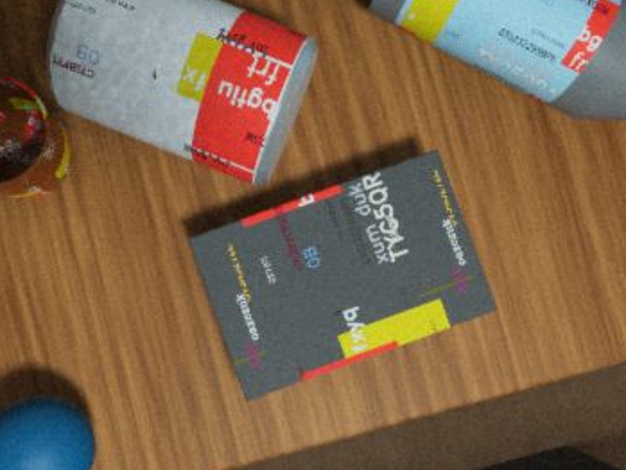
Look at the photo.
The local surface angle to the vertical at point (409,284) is 90 deg.
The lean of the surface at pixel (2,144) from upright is 90 deg.
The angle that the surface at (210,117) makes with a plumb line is 53 deg.
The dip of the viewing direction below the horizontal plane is 82 deg.
